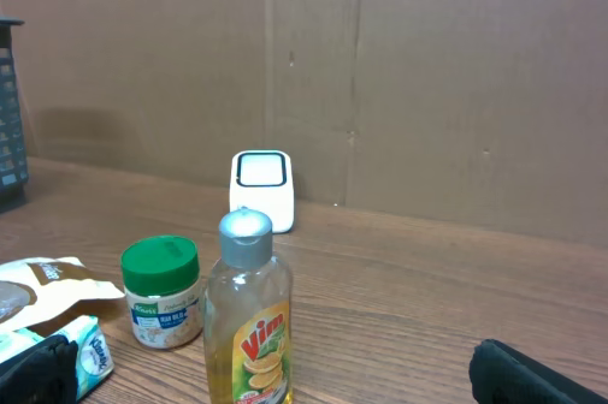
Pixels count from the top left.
For the fingers to line up with the yellow Vim bottle @ (251, 325), the hand should shift 0.021m to the left.
Ignoring sideways offset, the yellow Vim bottle @ (251, 325) is ahead of the fingertips along the approach axis by 0.111m.
